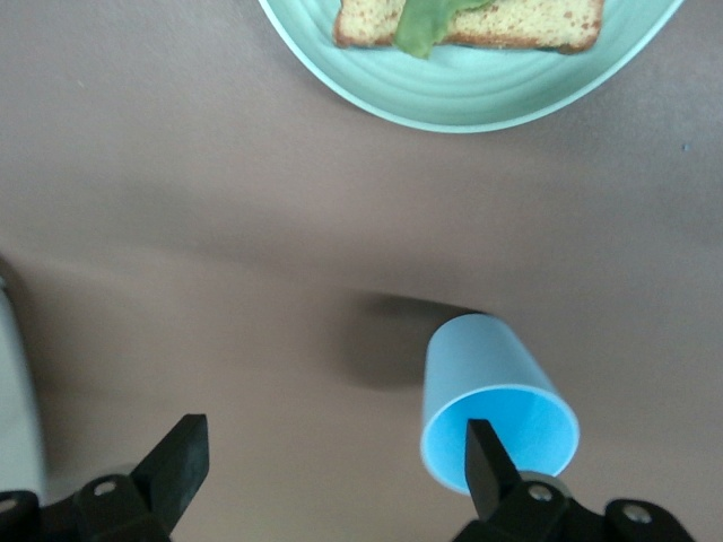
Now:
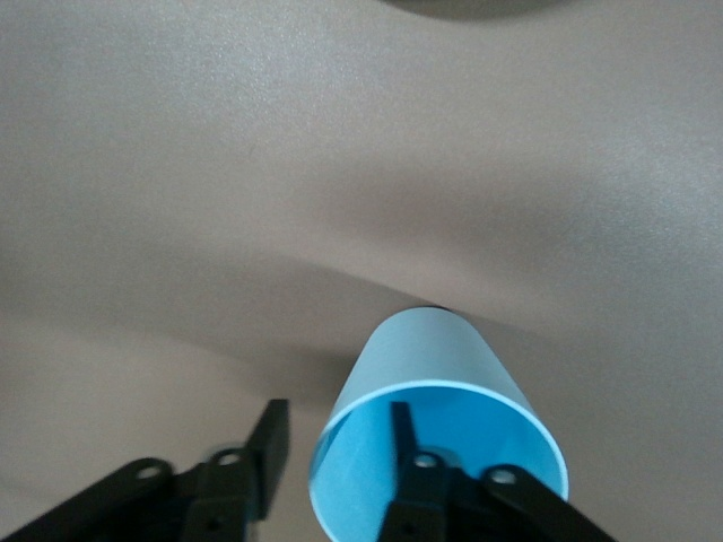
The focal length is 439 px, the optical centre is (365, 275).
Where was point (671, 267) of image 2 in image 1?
[634, 273]
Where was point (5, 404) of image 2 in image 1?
[164, 419]
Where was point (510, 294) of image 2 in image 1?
[522, 304]
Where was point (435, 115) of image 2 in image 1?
[459, 194]
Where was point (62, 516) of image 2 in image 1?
on the gripper
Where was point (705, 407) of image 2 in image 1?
[664, 359]
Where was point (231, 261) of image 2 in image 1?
[320, 306]
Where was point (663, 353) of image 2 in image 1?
[633, 329]
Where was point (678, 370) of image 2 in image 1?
[644, 339]
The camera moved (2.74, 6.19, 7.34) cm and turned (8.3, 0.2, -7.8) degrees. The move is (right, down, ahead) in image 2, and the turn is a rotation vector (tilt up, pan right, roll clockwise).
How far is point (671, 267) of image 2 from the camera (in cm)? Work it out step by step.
Same point in image 1: (634, 273)
Lens distortion: small
With the camera's turn undone = (634, 273) rotated by (-8.3, -0.2, 7.8) degrees = (630, 374)
Parallax in y = 374 - 267 = 107 px
Pixels from centre = 374 - 275 = 99 px
Depth = (focal length * move down - pixels from centre * move ahead) / parallax = (439 * 6.19 - 99 * 7.34) / 107 = (2717.41 - 726.66) / 107 = 1990.75 / 107 = 18.6 cm
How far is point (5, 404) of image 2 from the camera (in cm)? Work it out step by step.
Same point in image 1: (164, 419)
Lens distortion: small
With the camera's turn undone = (164, 419) rotated by (-8.3, -0.2, 7.8) degrees = (128, 462)
Parallax in x = 128 - 5 = 123 px
Pixels from centre = 128 - 365 = -237 px
Depth = (focal length * move right - pixels from centre * move ahead) / parallax = (439 * 2.74 - (-237) * 7.34) / 123 = (1202.86 - (-1739.58)) / 123 = 2942.44 / 123 = 23.9 cm
